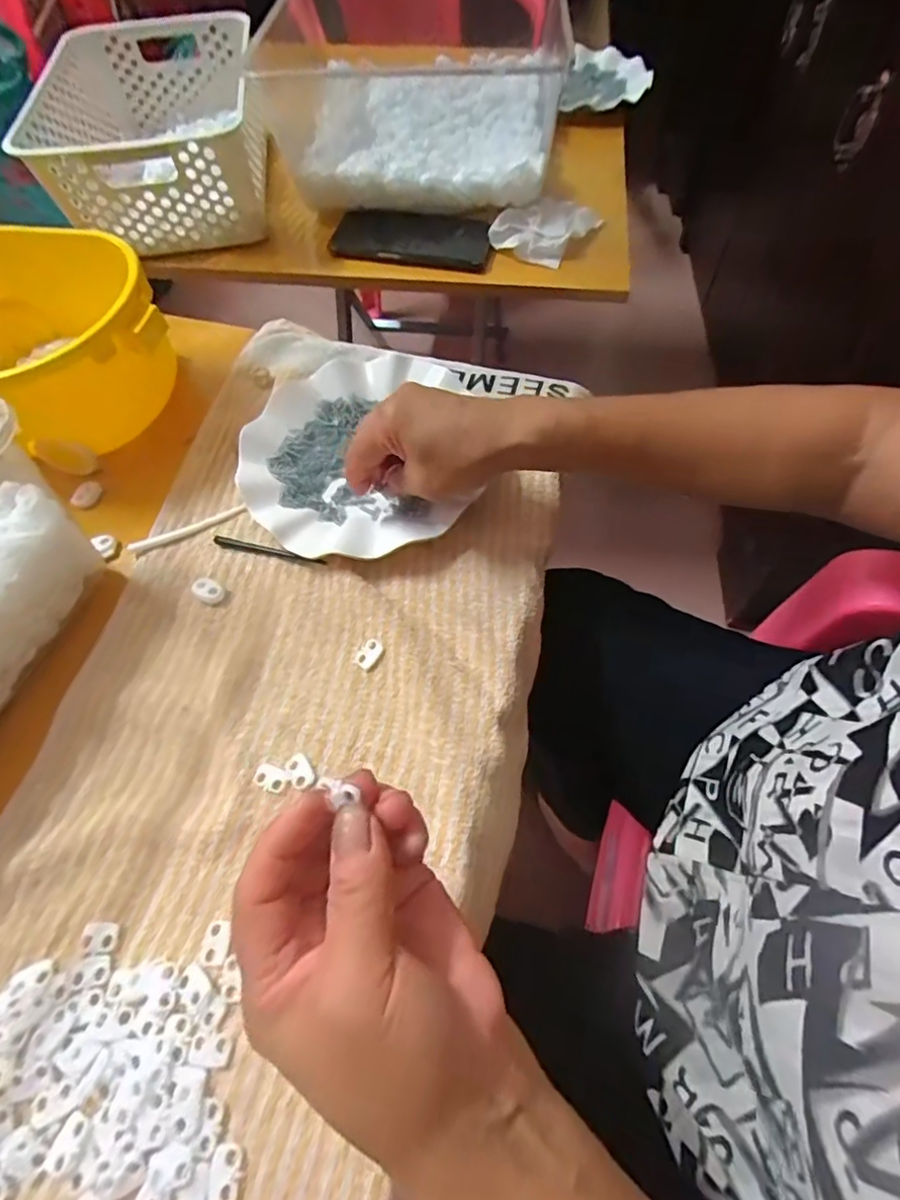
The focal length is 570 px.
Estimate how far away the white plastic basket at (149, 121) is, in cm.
61.9
